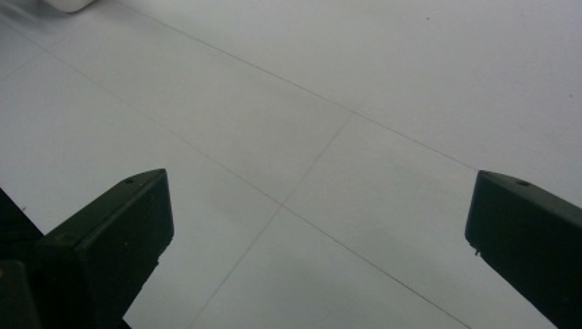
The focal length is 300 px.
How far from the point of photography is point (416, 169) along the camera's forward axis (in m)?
0.203

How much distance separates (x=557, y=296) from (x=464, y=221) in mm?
126

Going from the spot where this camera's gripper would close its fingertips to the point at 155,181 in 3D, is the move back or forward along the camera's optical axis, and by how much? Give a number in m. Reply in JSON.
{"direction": "back", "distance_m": 0.032}

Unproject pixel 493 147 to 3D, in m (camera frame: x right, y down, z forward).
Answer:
(0.141, -0.012, 0.205)

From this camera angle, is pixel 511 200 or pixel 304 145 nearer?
pixel 511 200

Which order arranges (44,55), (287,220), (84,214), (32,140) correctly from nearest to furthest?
(84,214), (287,220), (32,140), (44,55)

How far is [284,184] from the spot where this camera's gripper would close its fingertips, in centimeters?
9.6

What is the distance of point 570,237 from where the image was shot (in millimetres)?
63

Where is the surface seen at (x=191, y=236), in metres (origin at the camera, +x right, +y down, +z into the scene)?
(-0.065, 0.047, 0.195)

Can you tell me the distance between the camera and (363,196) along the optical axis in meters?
0.197

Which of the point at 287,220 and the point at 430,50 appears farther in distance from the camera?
the point at 430,50

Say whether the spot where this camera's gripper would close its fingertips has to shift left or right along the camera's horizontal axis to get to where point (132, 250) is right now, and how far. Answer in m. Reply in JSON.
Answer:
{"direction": "left", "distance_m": 0.046}

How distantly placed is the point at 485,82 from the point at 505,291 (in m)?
0.155

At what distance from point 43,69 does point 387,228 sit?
0.346m

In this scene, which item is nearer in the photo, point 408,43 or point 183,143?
point 183,143

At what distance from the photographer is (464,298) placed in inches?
6.41

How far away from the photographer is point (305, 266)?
0.179 metres

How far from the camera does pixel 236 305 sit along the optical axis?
0.173 metres

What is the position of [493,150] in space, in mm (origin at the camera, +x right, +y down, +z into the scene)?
(140, -10, 204)

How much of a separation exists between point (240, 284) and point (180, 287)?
0.122 feet

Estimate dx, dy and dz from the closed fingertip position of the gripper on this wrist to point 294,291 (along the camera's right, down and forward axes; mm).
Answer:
(-7, 68, 61)

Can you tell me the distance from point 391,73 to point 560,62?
0.431 feet

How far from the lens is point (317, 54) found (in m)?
0.265

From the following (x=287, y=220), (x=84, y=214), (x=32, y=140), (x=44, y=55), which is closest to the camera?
(x=84, y=214)

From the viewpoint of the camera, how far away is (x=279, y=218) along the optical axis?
19.5cm

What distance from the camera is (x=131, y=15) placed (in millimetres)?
320

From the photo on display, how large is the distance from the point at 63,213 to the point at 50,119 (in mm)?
98
